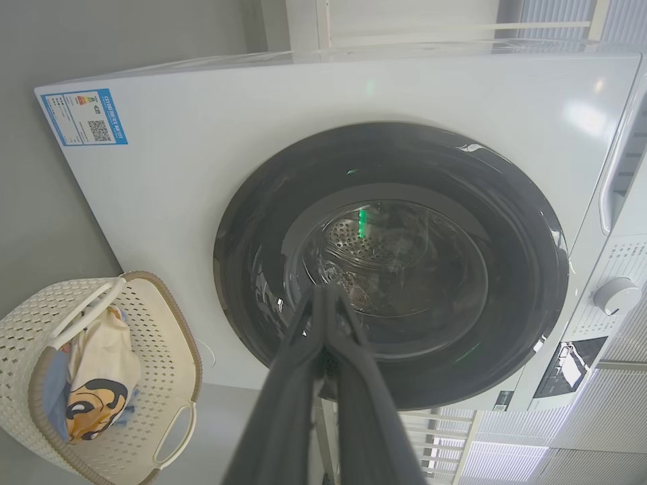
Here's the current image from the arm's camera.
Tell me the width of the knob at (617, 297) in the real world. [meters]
0.050 m
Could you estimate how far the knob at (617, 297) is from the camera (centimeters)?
41.3 cm
